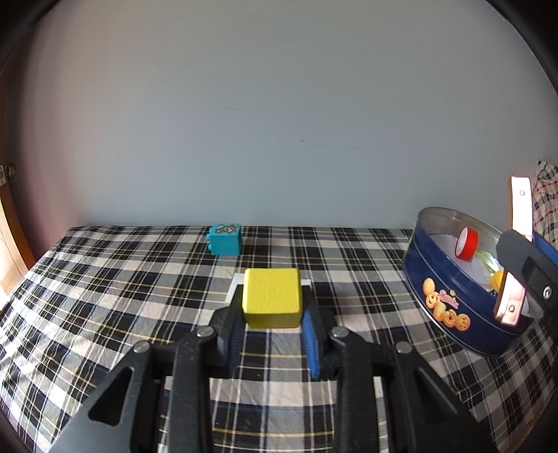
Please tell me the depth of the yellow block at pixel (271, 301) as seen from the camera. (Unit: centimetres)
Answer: ~9.6 centimetres
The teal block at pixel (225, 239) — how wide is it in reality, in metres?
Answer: ~0.044 metres
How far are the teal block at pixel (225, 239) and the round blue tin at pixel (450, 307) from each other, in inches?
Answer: ~10.6 inches
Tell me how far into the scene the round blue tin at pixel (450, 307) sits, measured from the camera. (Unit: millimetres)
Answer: ~149 millimetres
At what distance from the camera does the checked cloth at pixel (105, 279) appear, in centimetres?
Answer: ~21.5 centimetres
